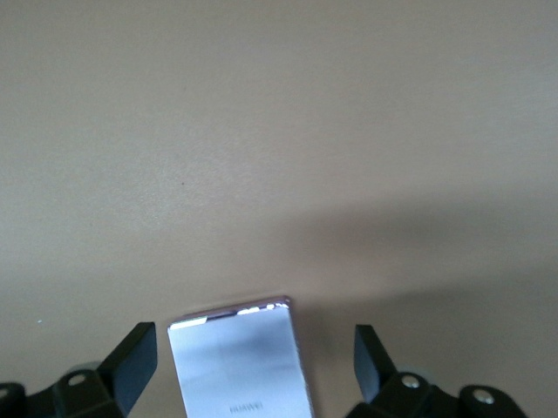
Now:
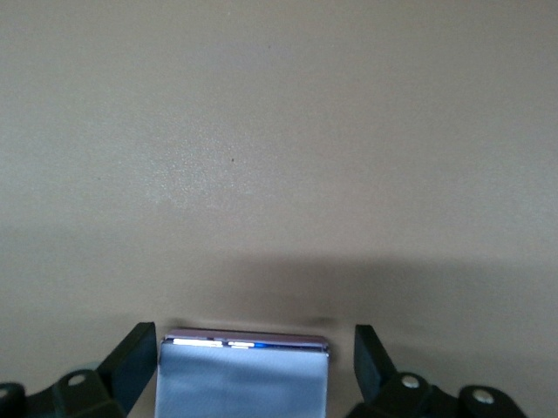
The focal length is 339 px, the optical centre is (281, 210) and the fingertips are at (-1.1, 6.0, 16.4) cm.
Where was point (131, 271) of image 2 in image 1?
[134, 285]
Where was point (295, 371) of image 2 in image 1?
[268, 326]
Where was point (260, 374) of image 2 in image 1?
[243, 334]
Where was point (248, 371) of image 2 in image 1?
[235, 337]
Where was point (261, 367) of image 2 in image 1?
[243, 330]
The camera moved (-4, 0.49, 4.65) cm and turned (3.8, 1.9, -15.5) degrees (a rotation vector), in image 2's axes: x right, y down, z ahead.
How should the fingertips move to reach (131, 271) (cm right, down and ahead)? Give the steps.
Match in image 1: (134, 285)
Lens distortion: small
Without the rotation = (134, 285) rotated by (-3.8, -1.9, 15.5) degrees = (100, 265)
Parallax in x = 100 - 131 = -31 px
Pixels from centre = 100 - 281 = -181 px
Depth = (focal length * move right - pixels from centre * move ahead) / parallax = (339 * (-4) - (-181) * 4.65) / (-31) = (-1356 - (-841.65)) / (-31) = -514.35 / (-31) = 16.6 cm
Right of the camera = (x - centre x) * depth / focal length = (131 - 281) * 16.6 / 339 = -7.3 cm
Down from the camera = (y - centre y) * depth / focal length = (271 - 210) * 16.6 / 339 = 3.0 cm
From the fingertips = (right, down, depth) - fingertips = (-7.3, 3.0, 16.6) - (-1.1, 6.0, 16.4) = (-6.2, -3.0, 0.2) cm
If I closed now, would that point be between the fingertips? no
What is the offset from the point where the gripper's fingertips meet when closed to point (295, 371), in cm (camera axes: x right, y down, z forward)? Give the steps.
Match in image 1: (268, 326)
Lens distortion: small
Without the rotation = (268, 326) rotated by (-3.8, -1.9, 15.5) degrees = (222, 342)
Parallax in x = 222 - 295 = -73 px
Pixels from centre = 222 - 281 = -59 px
Depth = (focal length * move right - pixels from centre * move ahead) / parallax = (339 * (-4) - (-59) * 4.65) / (-73) = (-1356 - (-274.35)) / (-73) = -1081.65 / (-73) = 14.8 cm
Right of the camera = (x - centre x) * depth / focal length = (295 - 281) * 14.8 / 339 = 0.6 cm
Down from the camera = (y - centre y) * depth / focal length = (371 - 210) * 14.8 / 339 = 7.0 cm
From the fingertips = (right, down, depth) - fingertips = (0.6, 7.0, 14.8) - (-1.1, 6.0, 16.4) = (1.7, 1.0, -1.6) cm
If I closed now, would that point be between the fingertips? maybe
